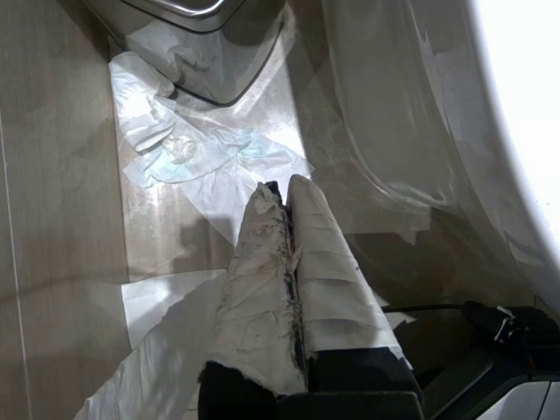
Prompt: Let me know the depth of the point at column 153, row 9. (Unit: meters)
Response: 0.330

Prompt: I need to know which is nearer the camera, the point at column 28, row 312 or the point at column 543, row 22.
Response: point at column 543, row 22

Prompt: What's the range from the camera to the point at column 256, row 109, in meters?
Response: 0.636

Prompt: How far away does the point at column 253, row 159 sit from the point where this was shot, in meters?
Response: 0.629

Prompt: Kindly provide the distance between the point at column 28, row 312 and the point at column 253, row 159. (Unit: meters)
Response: 0.373

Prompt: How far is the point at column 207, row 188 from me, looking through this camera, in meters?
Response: 0.629

